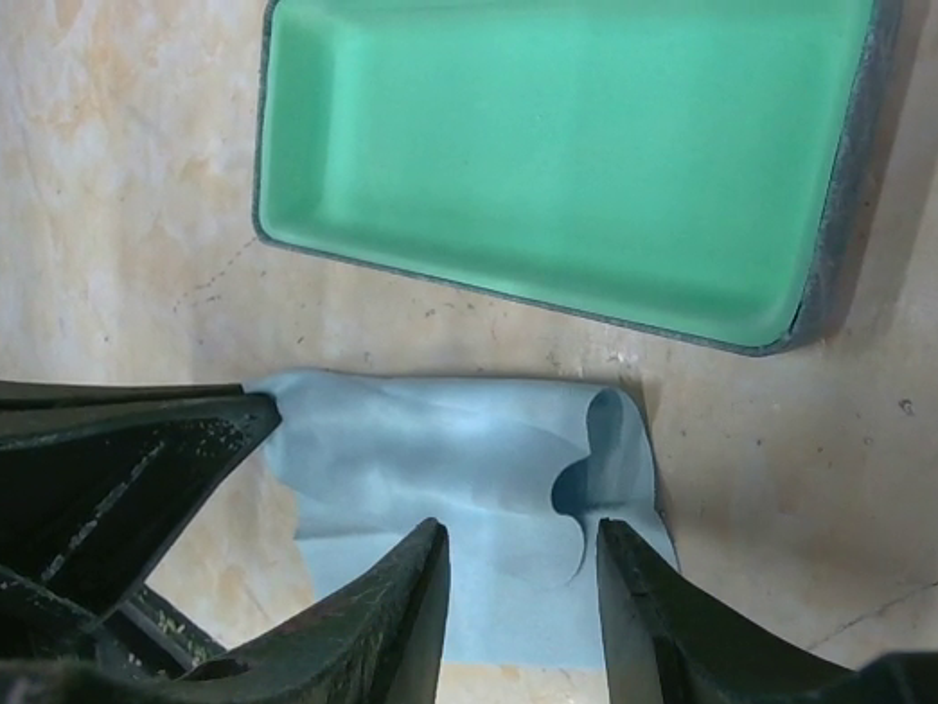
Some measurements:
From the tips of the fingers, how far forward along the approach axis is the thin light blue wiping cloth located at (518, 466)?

0.9 inches

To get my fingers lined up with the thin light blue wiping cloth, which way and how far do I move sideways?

left by 0.1 inches

